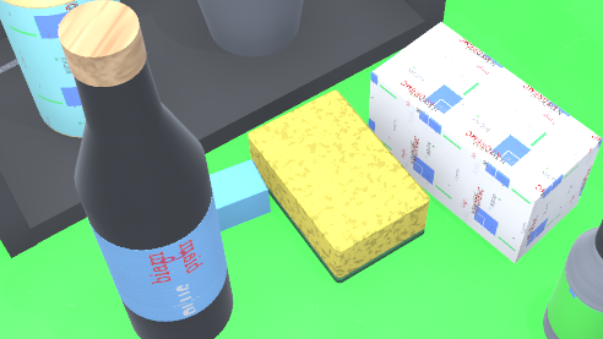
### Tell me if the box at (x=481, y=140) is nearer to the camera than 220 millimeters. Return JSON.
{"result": false}

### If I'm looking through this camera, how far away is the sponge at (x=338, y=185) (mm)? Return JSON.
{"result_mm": 543}

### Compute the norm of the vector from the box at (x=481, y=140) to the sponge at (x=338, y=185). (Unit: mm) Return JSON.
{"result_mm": 88}

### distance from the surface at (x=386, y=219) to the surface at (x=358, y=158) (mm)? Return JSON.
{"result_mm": 46}

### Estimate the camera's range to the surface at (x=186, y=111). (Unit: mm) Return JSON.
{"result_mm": 608}

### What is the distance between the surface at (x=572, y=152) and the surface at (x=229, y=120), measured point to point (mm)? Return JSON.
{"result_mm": 221}

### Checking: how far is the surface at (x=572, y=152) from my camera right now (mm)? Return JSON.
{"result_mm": 513}

